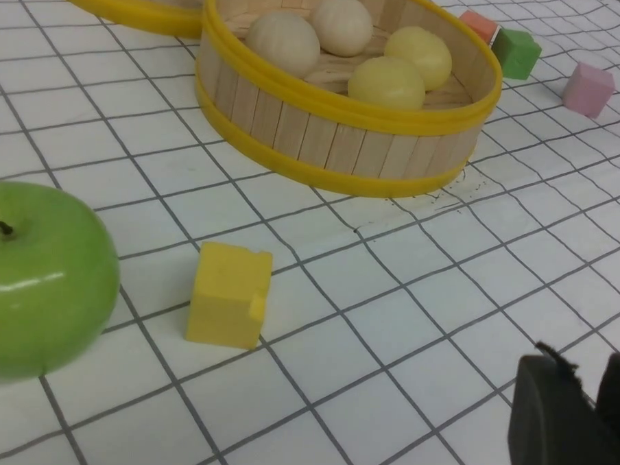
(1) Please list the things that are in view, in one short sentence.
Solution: In view are a green apple, several coloured blocks, a round yellow-rimmed basket holding pale round items, part of another yellow-rimmed item, and dark gripper parts on a white surface.
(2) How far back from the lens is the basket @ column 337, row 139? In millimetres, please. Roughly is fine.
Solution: Looks like 381 millimeters.
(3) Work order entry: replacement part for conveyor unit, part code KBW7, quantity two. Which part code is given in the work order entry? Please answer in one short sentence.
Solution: The part code given is KBW7.
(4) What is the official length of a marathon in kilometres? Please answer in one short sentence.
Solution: A marathon is officially 42.195 kilometres long.
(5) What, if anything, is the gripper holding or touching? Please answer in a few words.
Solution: Nothing visible.
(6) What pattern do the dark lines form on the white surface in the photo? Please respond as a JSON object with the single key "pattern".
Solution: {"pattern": "grid"}
